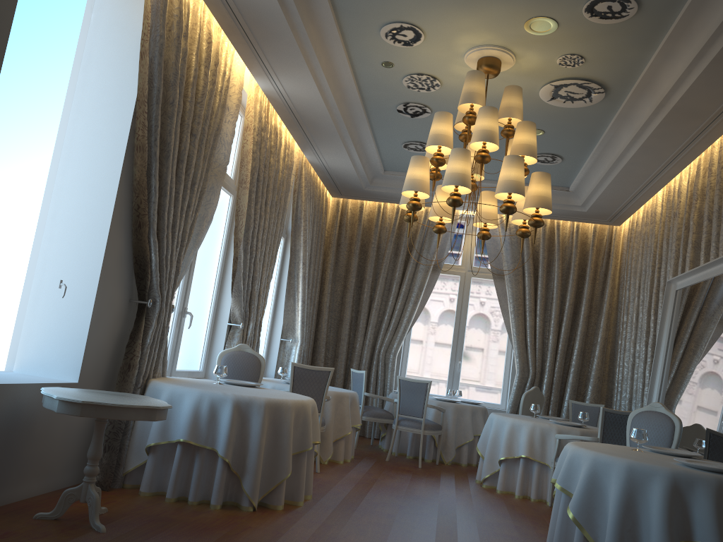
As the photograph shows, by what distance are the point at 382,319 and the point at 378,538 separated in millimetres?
6511

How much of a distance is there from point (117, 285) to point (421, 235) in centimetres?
668

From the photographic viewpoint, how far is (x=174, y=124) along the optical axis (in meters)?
5.17

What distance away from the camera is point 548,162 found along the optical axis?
872cm

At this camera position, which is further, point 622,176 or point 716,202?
point 622,176

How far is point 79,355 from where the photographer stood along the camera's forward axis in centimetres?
462

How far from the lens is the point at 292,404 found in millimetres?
5017

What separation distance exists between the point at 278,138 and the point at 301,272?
2223 millimetres

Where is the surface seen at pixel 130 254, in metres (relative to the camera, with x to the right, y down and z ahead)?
(-1.88, -0.14, 5.10)

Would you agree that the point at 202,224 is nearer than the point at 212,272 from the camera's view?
Yes

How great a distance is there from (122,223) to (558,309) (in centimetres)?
752

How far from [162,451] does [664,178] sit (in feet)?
22.2

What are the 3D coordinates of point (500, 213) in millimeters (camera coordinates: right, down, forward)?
(2380, -987, 10742)

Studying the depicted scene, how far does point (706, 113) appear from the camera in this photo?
610 centimetres

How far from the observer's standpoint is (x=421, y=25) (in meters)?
5.76

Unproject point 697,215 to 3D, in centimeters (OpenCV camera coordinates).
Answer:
(390, -64, 726)

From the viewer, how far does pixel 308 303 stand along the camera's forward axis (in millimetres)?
10059

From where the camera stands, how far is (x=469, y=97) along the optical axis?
575cm

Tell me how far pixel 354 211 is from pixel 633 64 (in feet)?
20.1

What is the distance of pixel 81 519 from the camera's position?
153 inches

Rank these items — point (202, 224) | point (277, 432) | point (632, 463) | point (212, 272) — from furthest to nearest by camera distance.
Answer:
point (212, 272)
point (202, 224)
point (277, 432)
point (632, 463)

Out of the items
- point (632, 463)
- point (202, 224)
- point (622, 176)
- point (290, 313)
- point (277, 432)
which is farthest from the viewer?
point (290, 313)
